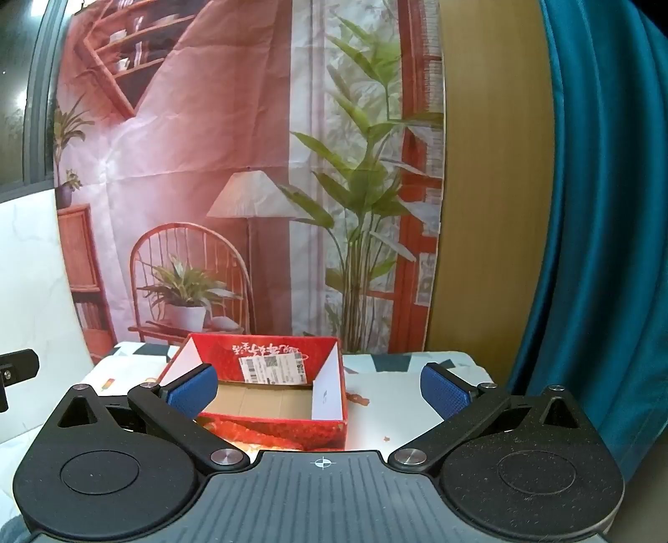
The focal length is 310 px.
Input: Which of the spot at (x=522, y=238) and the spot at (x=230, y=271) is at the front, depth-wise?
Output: The spot at (x=522, y=238).
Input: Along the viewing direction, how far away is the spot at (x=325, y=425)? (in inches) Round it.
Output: 15 in.
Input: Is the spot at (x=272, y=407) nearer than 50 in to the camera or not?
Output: Yep.
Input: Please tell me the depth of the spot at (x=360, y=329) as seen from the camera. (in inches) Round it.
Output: 34 in.
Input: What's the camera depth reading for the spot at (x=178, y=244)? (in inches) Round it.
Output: 32 in.
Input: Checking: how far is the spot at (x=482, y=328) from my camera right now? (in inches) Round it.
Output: 30 in.
